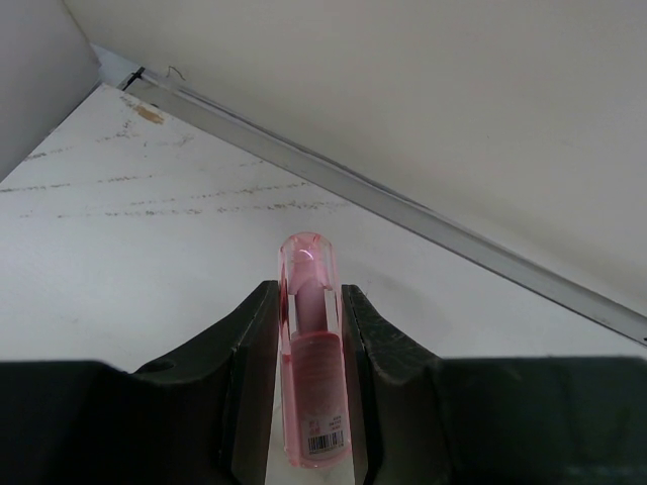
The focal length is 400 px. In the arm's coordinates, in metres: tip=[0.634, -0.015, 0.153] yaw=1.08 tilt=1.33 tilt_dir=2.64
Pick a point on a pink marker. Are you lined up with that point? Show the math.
Pink marker: at (313, 379)
Spot straight below the gripper: (310, 291)
Gap right in the picture ≈ 0.002 m
Gap up in the picture ≈ -0.032 m
Picture right, in the arm's axes = (cos(yaw), sin(yaw)) = (cos(1.08), sin(1.08)) = (0.471, 0.882)
Picture up, in the arm's axes = (-sin(yaw), cos(yaw)) = (-0.882, 0.471)
Move = gap right × picture right + gap up × picture up = 0.002 × (0.471, 0.882) + (-0.032) × (-0.882, 0.471) = (0.029, -0.013) m
Target = tip + move = (0.634, -0.015) + (0.029, -0.013) = (0.663, -0.028) m
Length of the move = √(0.029² + (-0.013)²) = 0.032 m
Lined up (within 0.02 m)? 0.032 ≥ 0.02, so no
